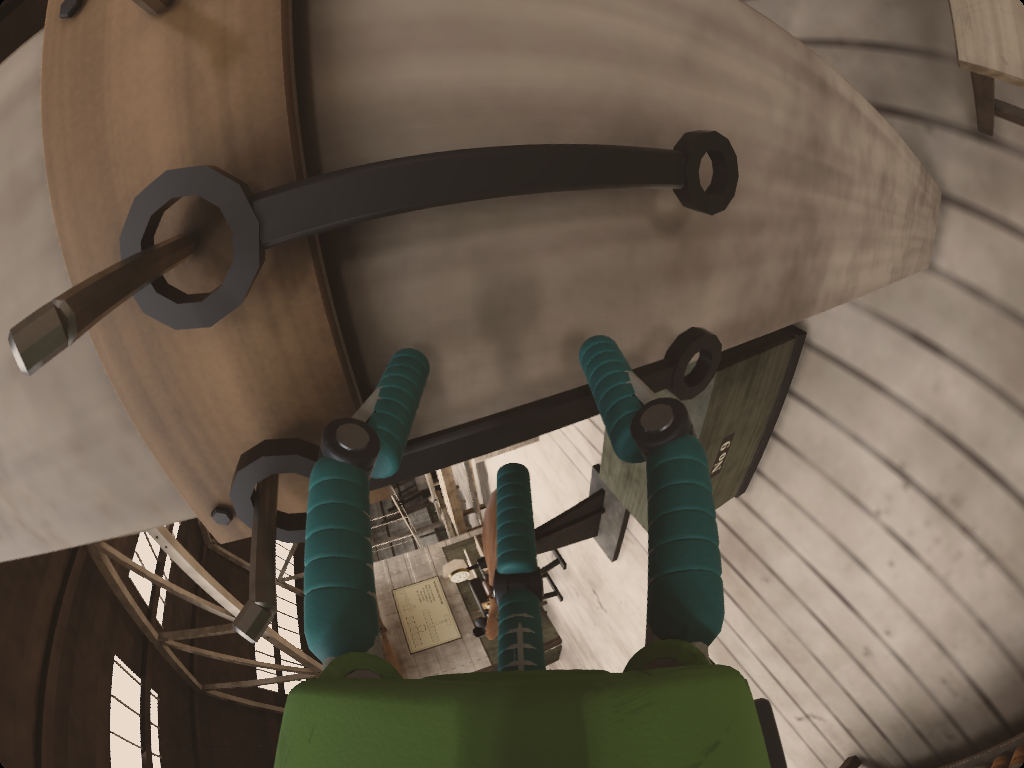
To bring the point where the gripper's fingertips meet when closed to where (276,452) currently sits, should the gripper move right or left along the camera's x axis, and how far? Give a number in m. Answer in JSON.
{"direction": "left", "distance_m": 0.066}

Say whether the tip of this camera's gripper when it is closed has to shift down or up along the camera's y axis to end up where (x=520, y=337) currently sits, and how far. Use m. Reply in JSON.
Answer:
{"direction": "up", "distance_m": 0.032}

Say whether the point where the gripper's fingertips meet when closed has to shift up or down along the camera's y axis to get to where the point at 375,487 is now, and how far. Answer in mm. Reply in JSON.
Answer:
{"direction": "down", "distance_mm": 21}

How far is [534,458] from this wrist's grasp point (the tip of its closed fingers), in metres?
4.22

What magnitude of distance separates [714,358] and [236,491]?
0.19 m

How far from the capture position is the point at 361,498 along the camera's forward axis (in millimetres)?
73

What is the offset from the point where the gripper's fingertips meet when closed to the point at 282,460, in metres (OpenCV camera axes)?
(-0.064, 0.010, -0.035)

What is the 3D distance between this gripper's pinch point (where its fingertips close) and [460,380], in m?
0.04

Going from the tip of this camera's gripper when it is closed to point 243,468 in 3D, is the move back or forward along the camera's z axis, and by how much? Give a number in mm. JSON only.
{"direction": "back", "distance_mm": 39}

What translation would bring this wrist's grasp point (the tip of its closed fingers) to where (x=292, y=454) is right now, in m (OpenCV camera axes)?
(-0.061, 0.008, -0.034)

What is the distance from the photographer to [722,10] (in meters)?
0.11

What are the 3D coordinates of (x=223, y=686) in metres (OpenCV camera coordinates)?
(-5.941, 6.230, 4.508)

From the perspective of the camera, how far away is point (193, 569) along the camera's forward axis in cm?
304.5

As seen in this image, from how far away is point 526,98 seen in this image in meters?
0.11

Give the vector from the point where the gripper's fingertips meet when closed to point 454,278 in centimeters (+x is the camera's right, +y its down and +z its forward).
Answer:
(-2.0, -5.1, 0.7)

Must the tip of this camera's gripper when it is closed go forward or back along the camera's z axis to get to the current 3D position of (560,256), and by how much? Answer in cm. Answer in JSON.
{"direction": "forward", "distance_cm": 2.0}

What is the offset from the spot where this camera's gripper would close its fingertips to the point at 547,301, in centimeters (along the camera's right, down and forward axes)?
(1.6, -4.6, 2.8)

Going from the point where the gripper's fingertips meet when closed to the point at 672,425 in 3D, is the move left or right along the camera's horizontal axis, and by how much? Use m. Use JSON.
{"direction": "right", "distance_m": 0.035}
